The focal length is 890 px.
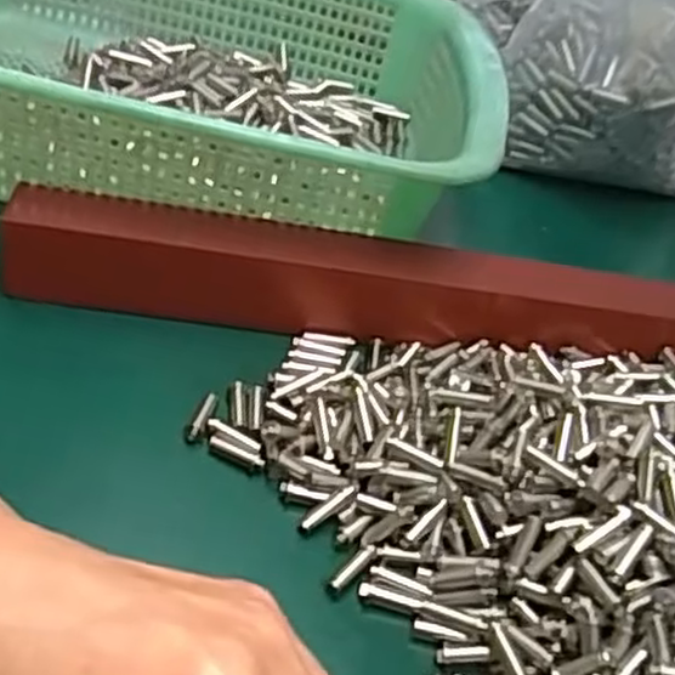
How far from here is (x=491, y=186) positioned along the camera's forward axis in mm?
514

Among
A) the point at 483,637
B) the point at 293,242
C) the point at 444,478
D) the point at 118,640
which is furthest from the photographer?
the point at 293,242

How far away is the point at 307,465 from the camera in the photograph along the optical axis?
313 mm

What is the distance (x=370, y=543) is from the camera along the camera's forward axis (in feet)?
0.964

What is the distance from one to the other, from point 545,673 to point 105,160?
0.243 m

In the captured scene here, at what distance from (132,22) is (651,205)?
320 mm

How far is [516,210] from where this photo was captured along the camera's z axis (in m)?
0.520

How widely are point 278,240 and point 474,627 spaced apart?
167 mm

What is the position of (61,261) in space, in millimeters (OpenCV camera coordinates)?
(-104, -29, 343)

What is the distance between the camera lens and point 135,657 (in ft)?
0.581

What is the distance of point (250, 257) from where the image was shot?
346 millimetres

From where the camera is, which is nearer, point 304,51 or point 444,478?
point 444,478

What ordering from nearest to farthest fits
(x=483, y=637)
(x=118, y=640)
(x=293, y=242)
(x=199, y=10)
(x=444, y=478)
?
(x=118, y=640), (x=483, y=637), (x=444, y=478), (x=293, y=242), (x=199, y=10)

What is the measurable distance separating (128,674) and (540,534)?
0.494 ft

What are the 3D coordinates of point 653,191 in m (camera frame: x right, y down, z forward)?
(0.188, -0.087, 0.513)

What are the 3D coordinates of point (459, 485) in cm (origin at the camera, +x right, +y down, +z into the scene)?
(4.2, 5.0, 29.9)

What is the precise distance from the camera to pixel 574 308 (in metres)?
0.368

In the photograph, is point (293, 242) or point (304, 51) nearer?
point (293, 242)

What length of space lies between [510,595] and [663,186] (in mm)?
318

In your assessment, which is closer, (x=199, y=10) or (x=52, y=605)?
(x=52, y=605)

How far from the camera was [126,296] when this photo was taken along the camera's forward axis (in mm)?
356

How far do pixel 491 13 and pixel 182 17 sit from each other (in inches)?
7.24

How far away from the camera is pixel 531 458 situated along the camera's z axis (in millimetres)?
291
